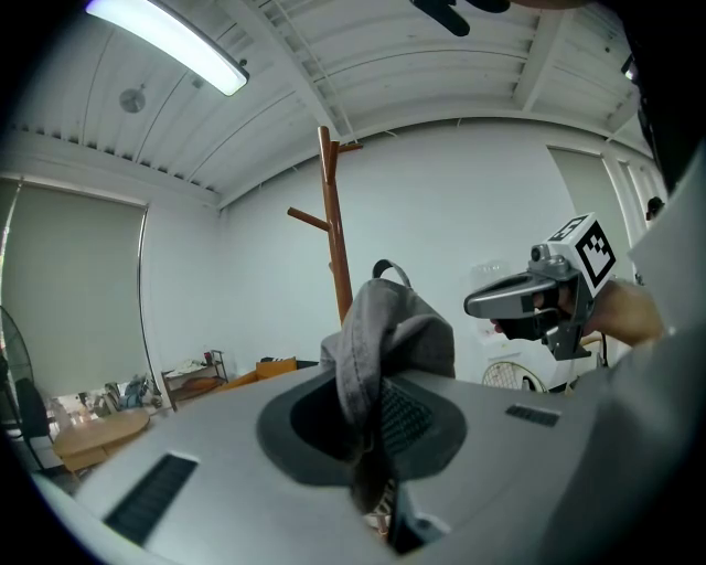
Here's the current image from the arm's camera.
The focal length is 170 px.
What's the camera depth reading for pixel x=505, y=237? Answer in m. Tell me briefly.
The camera is 1.00 m from pixel x=505, y=237.
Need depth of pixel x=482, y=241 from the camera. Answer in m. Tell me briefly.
About 1.07 m from the camera.
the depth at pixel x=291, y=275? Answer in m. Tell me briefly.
I'd estimate 1.57 m.
